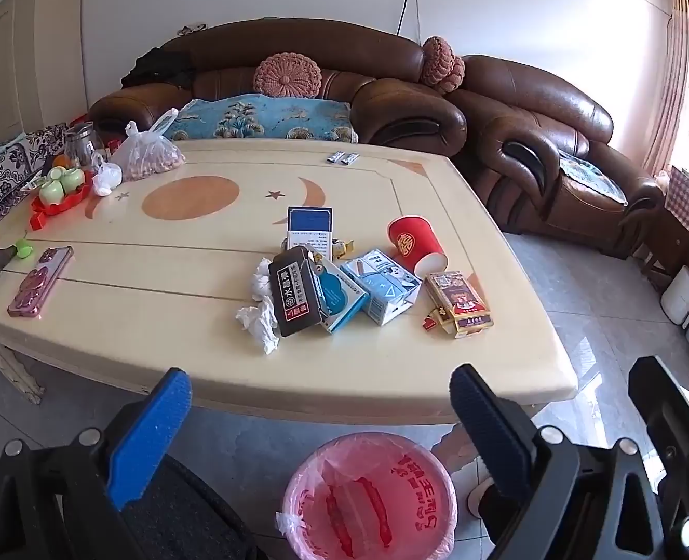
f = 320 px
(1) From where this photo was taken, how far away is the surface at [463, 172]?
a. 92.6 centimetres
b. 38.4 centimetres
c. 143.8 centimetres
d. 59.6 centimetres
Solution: c
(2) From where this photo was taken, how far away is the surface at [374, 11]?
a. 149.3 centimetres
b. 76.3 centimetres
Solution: a
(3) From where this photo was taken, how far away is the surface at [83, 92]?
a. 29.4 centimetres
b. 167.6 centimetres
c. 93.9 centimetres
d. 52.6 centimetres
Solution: b
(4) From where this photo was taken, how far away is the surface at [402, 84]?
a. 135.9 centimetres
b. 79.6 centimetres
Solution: a
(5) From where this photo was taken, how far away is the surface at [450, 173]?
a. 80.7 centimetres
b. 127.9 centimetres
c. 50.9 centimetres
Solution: a
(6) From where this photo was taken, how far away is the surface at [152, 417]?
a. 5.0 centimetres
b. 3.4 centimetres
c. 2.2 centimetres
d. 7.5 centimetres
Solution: d
